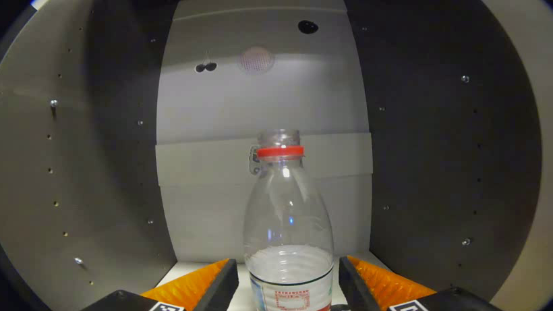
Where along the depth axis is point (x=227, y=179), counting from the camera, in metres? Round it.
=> 0.33
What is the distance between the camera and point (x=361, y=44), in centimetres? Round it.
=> 32
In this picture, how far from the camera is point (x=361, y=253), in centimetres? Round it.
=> 34
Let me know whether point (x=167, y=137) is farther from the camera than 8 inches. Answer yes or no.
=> Yes.
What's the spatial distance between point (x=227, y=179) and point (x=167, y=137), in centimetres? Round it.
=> 13
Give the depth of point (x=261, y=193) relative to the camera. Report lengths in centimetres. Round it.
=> 14
